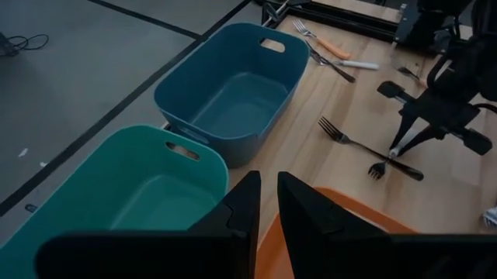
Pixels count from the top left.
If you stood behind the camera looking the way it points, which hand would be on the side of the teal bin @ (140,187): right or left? left
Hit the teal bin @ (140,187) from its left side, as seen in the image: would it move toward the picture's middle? yes
